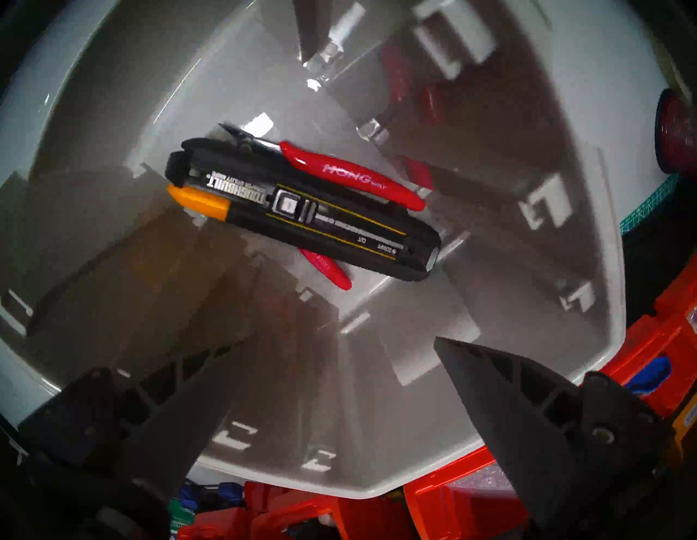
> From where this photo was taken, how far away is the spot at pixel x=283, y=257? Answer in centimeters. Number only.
18.6
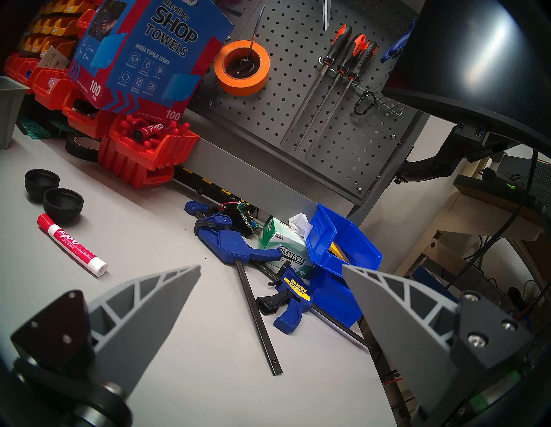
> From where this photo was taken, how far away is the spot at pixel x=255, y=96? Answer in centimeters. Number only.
46.9
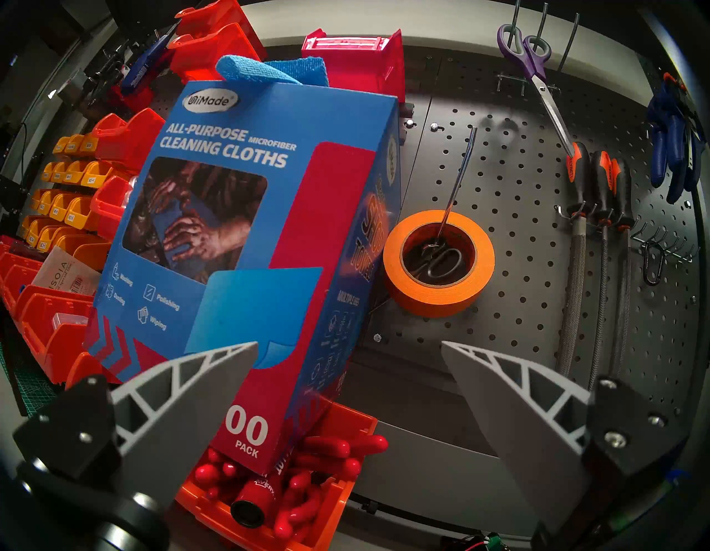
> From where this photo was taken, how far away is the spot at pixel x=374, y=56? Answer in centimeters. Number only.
25.6
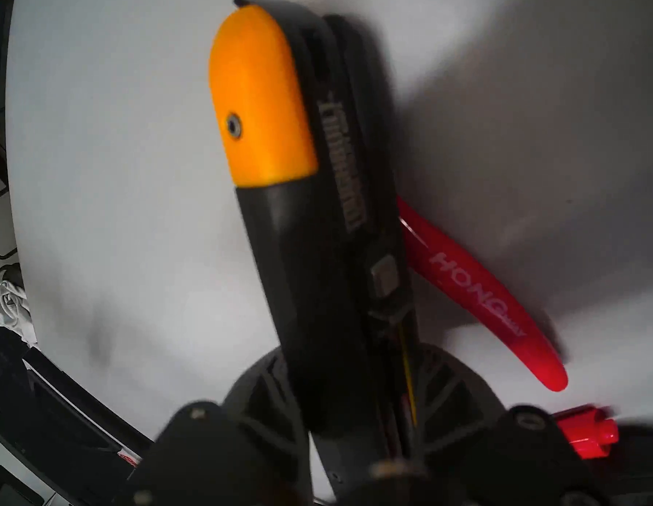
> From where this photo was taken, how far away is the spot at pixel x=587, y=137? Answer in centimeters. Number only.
7.2
